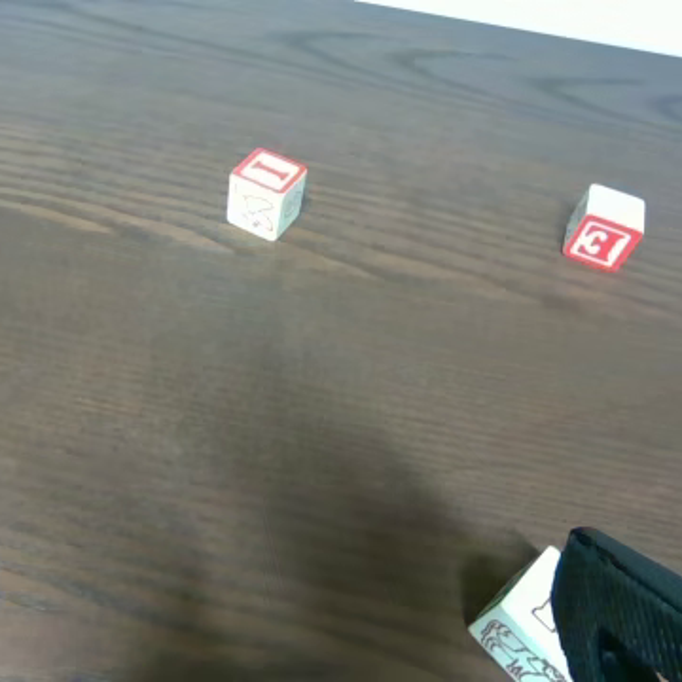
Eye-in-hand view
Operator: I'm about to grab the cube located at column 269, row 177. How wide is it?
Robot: 40 millimeters
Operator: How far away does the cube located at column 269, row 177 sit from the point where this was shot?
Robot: 304 millimeters
